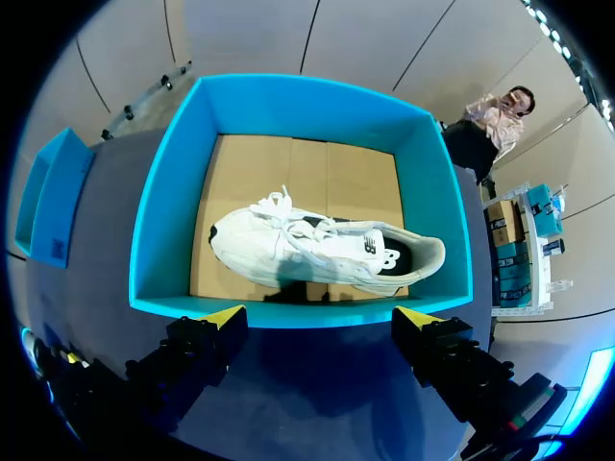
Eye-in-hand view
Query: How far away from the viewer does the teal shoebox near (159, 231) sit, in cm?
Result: about 16.6 centimetres
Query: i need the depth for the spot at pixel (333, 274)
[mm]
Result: about 205 millimetres
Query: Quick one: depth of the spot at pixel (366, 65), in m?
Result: about 1.141 metres
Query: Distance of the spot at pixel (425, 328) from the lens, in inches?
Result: about 2.8 inches
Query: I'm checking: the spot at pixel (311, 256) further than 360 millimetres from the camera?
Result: no
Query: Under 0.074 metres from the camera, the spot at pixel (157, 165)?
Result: no
